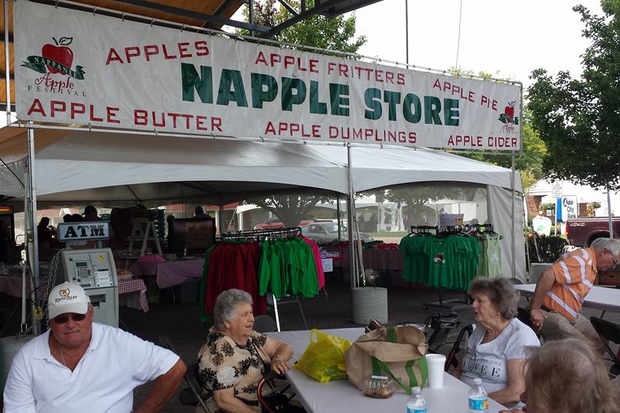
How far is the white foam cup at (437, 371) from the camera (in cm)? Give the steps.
Edge pixels: (435, 353), (435, 389)
Real span: about 16.5 cm
Span in the image = 389 - 353 = 36 px
Focal length: about 590 px
Depth = focal length * real span / span in the image = 590 * 16.5 / 36 = 270.4 cm
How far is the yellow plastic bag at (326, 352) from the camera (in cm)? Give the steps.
Edge pixels: (297, 359), (346, 377)
Real span: about 26.3 cm
Span in the image = sqrt((346 - 297)^2 + (377 - 359)^2) = 52 px
Depth = focal length * real span / span in the image = 590 * 26.3 / 52 = 298.4 cm
